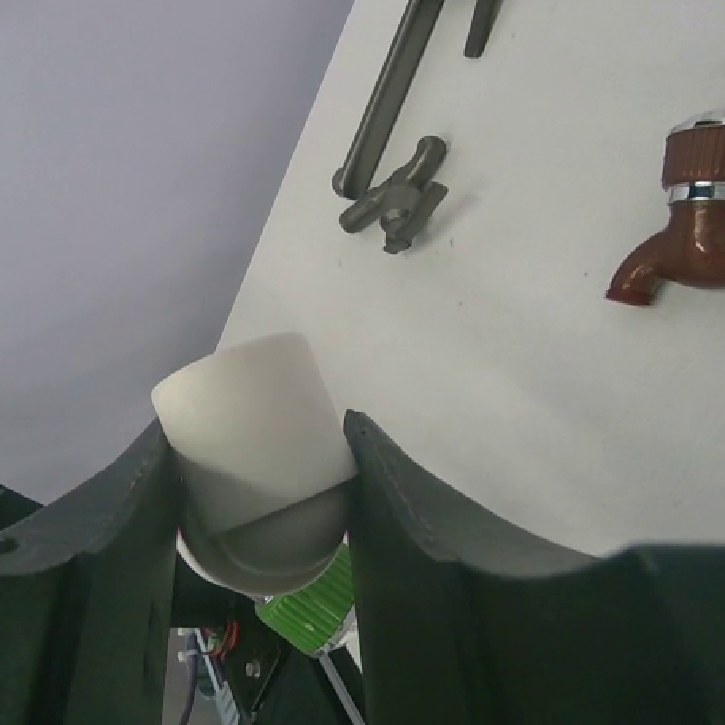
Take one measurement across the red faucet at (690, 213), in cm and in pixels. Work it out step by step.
Physical size ≈ 6.9 cm
Edges: (688, 120), (692, 285)
Size in pixels = √((692 - 688)² + (285 - 120)²) = 165 px
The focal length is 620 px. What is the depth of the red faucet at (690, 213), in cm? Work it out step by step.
Depth = focal length · physical size / size in pixels = 620 · 6.9 / 165 = 25.9 cm
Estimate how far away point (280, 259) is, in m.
0.63
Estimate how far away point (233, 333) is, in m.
0.69
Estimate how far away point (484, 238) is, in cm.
38.9
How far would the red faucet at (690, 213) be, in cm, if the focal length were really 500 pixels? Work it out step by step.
Depth = focal length · physical size / size in pixels = 500 · 6.9 / 165 = 20.9 cm
